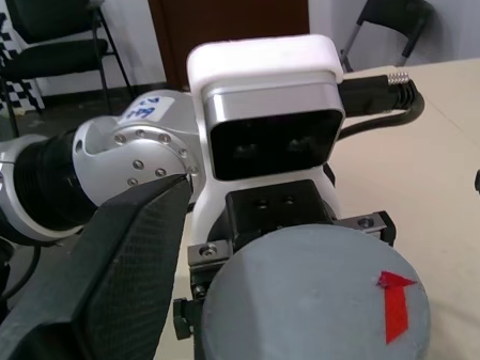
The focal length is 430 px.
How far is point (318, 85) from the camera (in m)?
0.128
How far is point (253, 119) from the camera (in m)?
0.120
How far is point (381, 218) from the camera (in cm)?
16.0
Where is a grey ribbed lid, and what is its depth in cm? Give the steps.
Location: (294, 321)
Endpoints: (203, 317), (429, 317)
Apparent span = 429 - 203 = 226 px
Real span ≈ 4.4 cm
Depth = focal length × real span / apparent span = 430 × 4.4 / 226 = 8.4 cm
